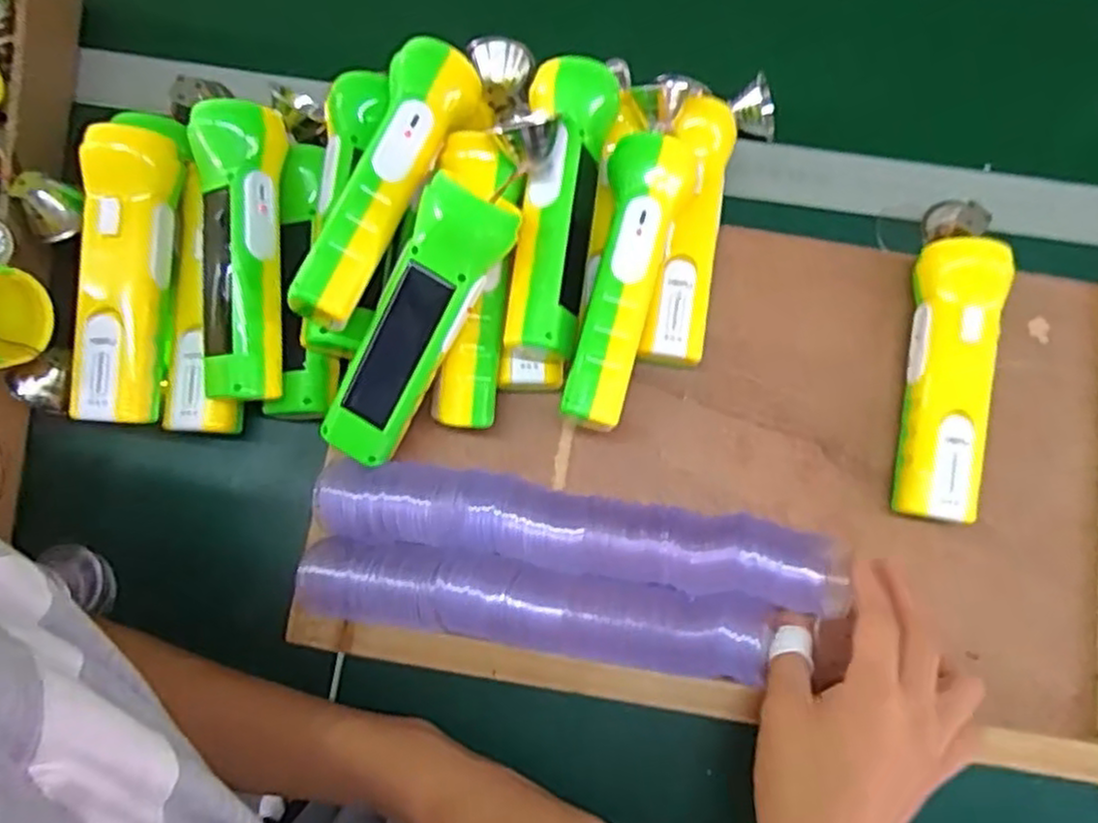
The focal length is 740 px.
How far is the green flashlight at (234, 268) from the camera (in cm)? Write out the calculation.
Endpoints: (236, 99), (236, 401)
Real size ≈ 17.1 cm
Apparent size = 401 − 99 = 302 px
Distance from the camera = focal length × real size ÷ apparent size = 740 × 17.1 ÷ 302 = 41.9 cm
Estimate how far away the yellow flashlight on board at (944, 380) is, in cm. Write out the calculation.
Endpoints: (974, 201), (926, 517)
Real size ≈ 19.2 cm
Apparent size = √((974 − 926)² + (517 − 201)²) = 320 px
Distance from the camera = focal length × real size ÷ apparent size = 740 × 19.2 ÷ 320 = 44.4 cm
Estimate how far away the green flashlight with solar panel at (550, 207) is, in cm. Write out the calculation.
Endpoints: (577, 55), (546, 358)
Real size ≈ 17.2 cm
Apparent size = √((577 − 546)² + (358 − 55)²) = 305 px
Distance from the camera = focal length × real size ÷ apparent size = 740 × 17.2 ÷ 305 = 41.7 cm
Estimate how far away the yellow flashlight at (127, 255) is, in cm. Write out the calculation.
Endpoints: (133, 123), (121, 424)
Real size ≈ 17.4 cm
Apparent size = √((133 − 121)² + (424 − 123)²) = 301 px
Distance from the camera = focal length × real size ÷ apparent size = 740 × 17.4 ÷ 301 = 42.8 cm
